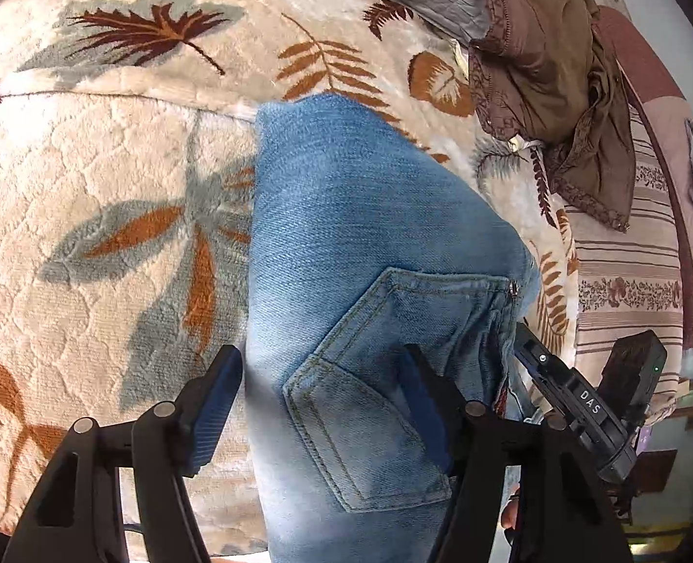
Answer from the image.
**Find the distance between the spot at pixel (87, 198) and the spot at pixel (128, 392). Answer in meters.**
0.089 meters or so.

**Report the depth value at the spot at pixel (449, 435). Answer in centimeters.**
7.1 centimeters from the camera.

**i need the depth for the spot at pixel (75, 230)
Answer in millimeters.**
Close to 90 millimeters.

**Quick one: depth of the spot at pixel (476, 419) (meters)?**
It's roughly 0.073 meters from the lens.

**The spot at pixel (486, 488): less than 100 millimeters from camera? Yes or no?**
yes

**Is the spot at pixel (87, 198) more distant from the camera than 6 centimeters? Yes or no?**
yes

